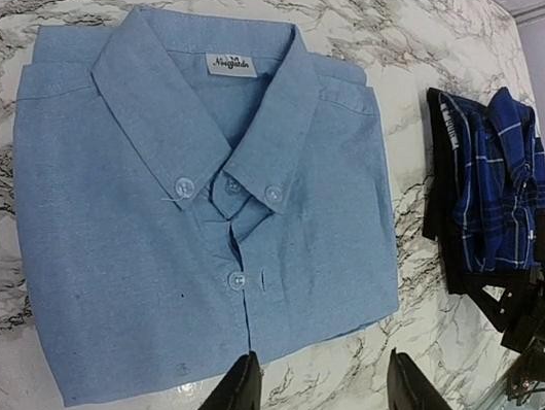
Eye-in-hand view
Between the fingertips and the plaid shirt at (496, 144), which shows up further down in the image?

The fingertips.

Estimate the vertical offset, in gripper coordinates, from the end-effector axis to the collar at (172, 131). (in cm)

Up by 4.2 cm.

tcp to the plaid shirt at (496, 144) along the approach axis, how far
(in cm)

Roughly 25.8 cm.

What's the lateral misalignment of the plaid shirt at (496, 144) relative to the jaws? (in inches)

Right by 7.1 in.

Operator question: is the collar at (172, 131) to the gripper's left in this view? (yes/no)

Yes.

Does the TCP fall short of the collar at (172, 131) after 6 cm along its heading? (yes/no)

Yes.

